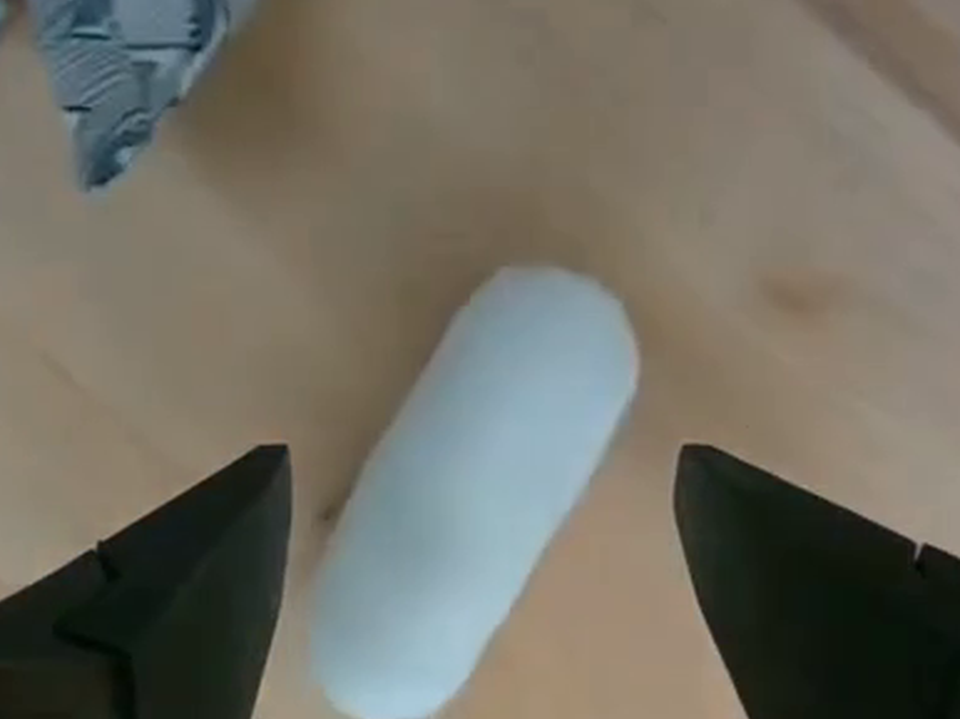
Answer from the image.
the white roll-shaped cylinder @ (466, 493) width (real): 0.033 meters
